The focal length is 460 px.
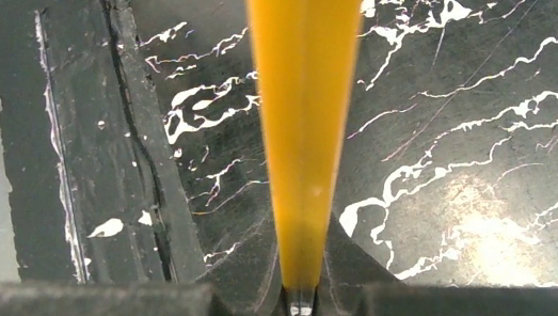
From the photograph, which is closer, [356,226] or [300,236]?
[300,236]

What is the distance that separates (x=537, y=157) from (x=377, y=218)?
0.111m

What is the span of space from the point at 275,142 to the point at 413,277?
25.9cm

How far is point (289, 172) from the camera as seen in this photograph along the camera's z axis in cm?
6.8

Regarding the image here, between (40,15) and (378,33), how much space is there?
0.328m

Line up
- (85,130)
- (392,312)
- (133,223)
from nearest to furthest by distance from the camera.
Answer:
(392,312)
(133,223)
(85,130)

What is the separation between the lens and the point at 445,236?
0.968 ft

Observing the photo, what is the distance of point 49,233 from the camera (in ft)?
1.260

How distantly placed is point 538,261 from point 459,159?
78mm

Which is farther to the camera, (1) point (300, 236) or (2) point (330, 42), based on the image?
(1) point (300, 236)

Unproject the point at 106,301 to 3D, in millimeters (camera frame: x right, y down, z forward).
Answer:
(-12, 10, 34)

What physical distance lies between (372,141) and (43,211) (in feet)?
0.898

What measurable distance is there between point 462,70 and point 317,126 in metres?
0.292

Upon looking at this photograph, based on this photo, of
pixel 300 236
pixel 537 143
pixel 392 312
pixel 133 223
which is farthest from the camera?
pixel 133 223

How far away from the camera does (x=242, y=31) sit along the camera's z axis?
1.248ft

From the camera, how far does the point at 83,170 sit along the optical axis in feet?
1.287

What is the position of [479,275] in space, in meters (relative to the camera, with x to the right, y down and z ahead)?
(0.125, 0.073, 0.284)

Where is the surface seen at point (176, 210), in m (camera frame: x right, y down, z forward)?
(-0.078, 0.040, 0.360)

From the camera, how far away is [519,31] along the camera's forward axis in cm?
31.2

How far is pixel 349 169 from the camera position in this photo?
1.066ft

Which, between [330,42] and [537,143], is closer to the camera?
[330,42]

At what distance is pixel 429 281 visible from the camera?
29.2 centimetres

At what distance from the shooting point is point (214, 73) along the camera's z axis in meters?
0.378
